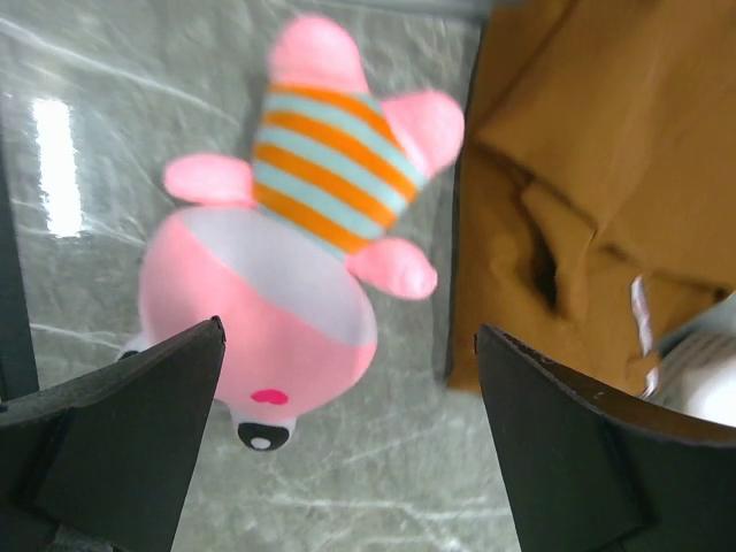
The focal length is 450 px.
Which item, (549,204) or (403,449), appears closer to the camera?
(549,204)

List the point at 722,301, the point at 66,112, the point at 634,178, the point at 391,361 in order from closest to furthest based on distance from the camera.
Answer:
the point at 66,112 → the point at 634,178 → the point at 391,361 → the point at 722,301

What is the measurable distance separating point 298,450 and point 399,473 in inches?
3.31

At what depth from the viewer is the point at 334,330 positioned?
20.3cm

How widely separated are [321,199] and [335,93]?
0.048 metres

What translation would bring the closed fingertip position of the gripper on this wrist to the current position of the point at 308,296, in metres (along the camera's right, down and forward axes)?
(-0.019, -0.010, 0.045)

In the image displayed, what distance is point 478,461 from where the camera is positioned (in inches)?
14.18

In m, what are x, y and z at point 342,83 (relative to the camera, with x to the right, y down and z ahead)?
(-0.011, -0.089, 0.203)

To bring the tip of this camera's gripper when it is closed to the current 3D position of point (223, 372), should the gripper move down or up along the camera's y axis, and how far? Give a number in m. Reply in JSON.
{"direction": "down", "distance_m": 0.021}

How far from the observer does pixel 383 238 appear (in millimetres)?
221

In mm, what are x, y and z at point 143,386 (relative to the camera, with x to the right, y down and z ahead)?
(-49, 24, 97)

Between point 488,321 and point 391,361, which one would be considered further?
point 391,361

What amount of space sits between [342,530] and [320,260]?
0.739ft

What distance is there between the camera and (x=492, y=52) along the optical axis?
26.6cm

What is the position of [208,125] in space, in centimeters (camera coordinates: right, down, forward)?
(-8.5, -8.2, 24.0)

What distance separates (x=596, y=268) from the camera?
0.306m

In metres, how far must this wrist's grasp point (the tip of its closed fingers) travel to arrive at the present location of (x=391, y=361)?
0.168

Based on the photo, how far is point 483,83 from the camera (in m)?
0.272

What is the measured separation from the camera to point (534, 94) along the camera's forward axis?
0.226 m

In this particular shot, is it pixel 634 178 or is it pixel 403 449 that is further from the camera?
pixel 403 449

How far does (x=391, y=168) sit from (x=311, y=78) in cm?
5.4

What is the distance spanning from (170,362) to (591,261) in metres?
0.279

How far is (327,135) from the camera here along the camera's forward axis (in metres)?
0.204

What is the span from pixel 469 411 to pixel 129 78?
1.013 ft

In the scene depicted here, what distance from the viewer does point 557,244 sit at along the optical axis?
236 millimetres

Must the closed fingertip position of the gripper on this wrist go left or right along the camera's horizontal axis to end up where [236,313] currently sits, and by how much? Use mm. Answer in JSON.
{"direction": "left", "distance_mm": 47}

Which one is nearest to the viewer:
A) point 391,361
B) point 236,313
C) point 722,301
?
point 236,313
